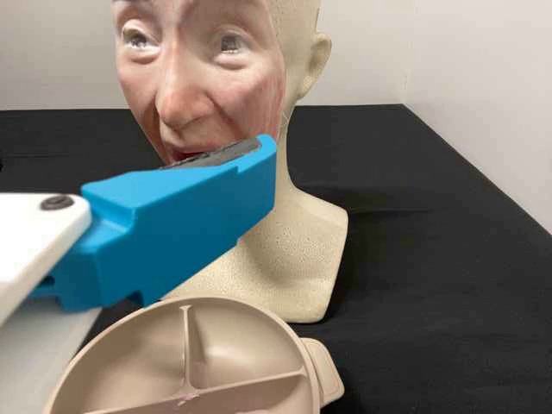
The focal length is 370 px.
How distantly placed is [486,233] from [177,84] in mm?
413

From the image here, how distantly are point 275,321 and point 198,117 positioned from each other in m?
0.167

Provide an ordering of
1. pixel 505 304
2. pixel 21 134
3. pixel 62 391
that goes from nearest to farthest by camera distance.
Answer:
pixel 62 391 → pixel 505 304 → pixel 21 134

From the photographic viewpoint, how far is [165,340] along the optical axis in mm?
312

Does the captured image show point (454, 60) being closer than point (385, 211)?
No

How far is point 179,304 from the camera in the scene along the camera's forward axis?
317mm

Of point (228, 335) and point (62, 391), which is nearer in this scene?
point (62, 391)

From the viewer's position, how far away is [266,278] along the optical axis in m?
0.350

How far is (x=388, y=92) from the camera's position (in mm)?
920

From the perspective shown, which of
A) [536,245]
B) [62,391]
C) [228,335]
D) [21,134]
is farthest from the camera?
[21,134]

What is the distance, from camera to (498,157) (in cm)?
55.8

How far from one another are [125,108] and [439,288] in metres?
0.844

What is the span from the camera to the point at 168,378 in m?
0.299

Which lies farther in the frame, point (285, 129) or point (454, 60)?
point (454, 60)

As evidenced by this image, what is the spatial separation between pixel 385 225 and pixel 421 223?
4.7 cm

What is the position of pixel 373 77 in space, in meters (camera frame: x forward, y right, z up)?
(0.905, 0.224, 0.303)

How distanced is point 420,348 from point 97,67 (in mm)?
904

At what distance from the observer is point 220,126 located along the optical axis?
0.236m

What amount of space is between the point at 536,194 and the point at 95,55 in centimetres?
91.5

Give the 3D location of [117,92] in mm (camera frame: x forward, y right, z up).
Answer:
(913, -400, 266)

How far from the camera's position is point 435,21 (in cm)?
75.4

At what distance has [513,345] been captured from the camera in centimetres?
32.7

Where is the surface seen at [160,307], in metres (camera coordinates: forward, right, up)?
(0.312, -0.101, -0.089)
